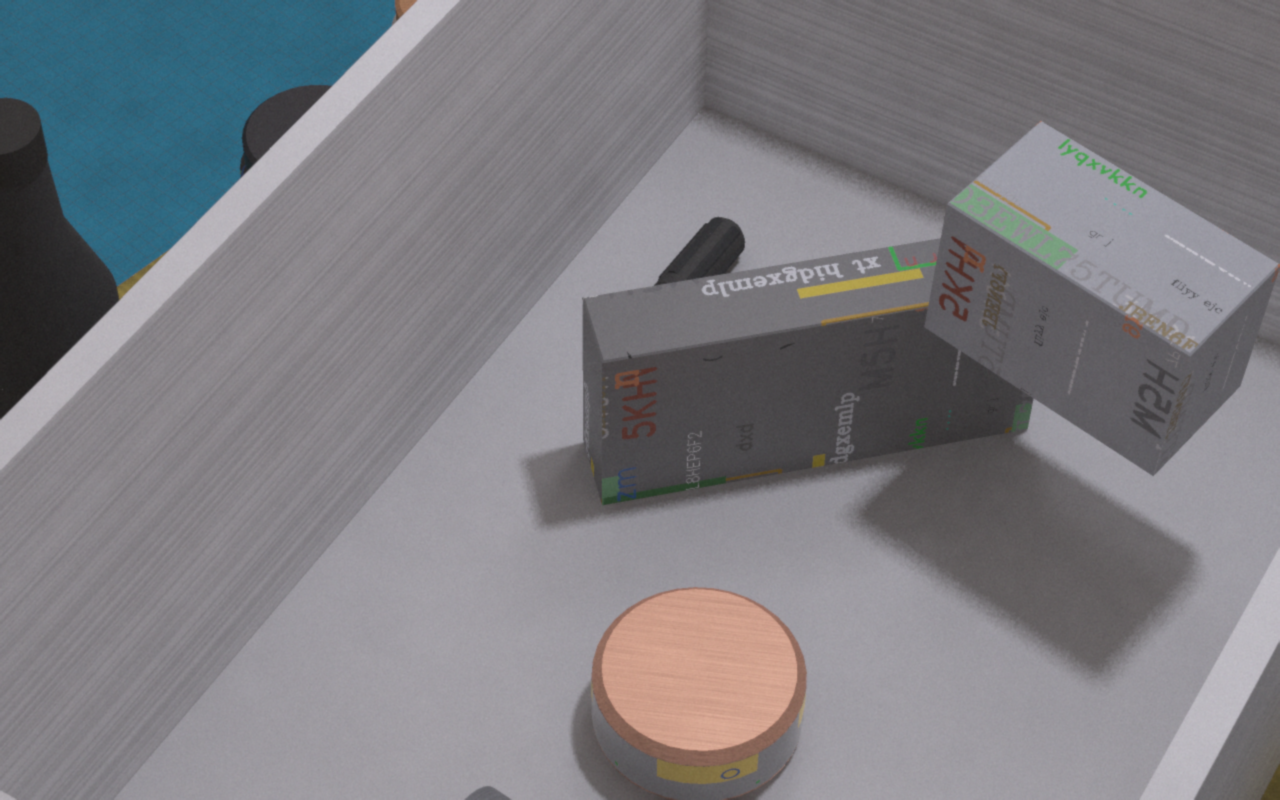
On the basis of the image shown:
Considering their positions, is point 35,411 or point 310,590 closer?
point 35,411

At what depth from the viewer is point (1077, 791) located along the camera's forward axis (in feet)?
3.46

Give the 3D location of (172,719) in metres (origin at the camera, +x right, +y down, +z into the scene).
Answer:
(-0.187, 0.128, 1.063)

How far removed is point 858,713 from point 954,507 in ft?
0.38

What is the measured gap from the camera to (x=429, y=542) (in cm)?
113.1

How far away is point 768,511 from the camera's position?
1.14m

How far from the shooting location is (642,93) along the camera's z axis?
123.1cm

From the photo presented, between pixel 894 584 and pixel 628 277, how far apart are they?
0.21 meters

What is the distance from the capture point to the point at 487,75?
42.44 inches

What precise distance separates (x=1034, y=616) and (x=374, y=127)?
1.125 feet

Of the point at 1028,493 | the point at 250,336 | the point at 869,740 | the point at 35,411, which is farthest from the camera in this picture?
the point at 1028,493

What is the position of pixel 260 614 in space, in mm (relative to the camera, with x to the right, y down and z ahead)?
(-156, 88, 1096)

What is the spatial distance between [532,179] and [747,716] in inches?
10.56

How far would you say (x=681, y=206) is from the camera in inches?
49.71

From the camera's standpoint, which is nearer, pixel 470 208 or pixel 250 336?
pixel 250 336

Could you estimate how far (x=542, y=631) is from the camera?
43.35 inches

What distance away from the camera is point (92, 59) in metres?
2.69
